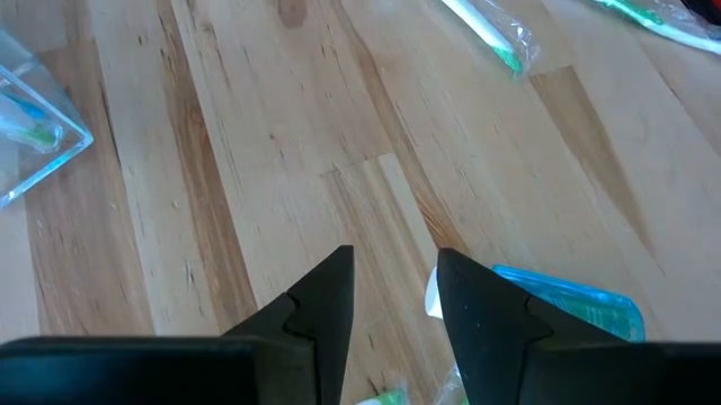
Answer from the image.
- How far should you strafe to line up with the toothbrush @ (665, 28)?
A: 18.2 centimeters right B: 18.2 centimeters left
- A: 18.2 centimeters right
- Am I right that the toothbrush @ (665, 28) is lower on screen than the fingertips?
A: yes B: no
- B: no
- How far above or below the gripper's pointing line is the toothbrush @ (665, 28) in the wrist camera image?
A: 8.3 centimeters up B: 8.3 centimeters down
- A: 8.3 centimeters up
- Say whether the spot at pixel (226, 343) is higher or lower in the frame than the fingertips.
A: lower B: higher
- A: lower
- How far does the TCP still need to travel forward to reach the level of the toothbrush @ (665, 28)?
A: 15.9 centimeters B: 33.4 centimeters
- A: 15.9 centimeters
